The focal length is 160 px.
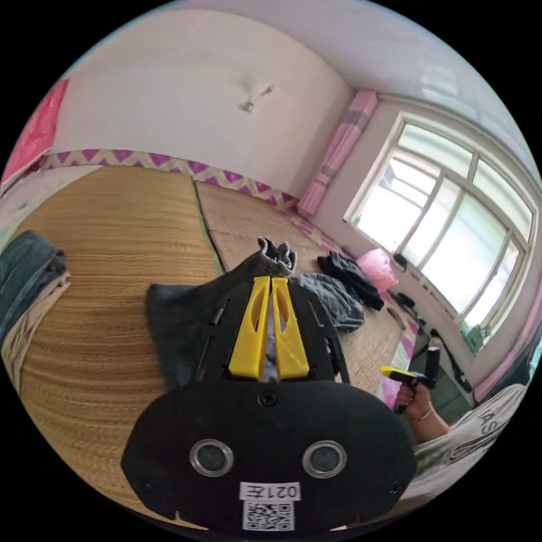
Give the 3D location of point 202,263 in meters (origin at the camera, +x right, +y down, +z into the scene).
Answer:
(-0.234, -0.028, 0.517)

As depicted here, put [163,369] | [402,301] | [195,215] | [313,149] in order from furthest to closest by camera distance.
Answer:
[313,149]
[402,301]
[195,215]
[163,369]

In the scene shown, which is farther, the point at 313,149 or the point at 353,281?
the point at 313,149

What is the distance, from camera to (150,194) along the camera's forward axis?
76.3 centimetres

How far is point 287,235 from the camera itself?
49.12 inches

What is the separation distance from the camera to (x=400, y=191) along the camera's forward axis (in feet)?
4.892

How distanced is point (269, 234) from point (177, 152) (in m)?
1.518

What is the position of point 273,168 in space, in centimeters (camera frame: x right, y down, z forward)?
(3.5, -143.8, 199.3)

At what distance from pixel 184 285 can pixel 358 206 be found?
7.362 ft

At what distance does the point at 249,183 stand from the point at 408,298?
2400 mm

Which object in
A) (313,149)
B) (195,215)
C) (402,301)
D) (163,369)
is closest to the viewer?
(163,369)

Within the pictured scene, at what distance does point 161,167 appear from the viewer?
4.369 feet

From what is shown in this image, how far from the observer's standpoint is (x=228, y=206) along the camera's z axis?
1208mm

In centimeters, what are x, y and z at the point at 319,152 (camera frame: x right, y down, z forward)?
(73.7, -183.4, 202.3)

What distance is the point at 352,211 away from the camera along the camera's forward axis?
6.338ft

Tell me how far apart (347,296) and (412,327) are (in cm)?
98.4

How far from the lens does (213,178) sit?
174.0 centimetres

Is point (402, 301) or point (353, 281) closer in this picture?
point (353, 281)

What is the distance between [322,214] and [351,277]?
1622 millimetres

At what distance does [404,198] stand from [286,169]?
1.666 meters

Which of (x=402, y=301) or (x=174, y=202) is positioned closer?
(x=174, y=202)

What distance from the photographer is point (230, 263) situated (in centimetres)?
60.2

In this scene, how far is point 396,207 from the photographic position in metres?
1.550
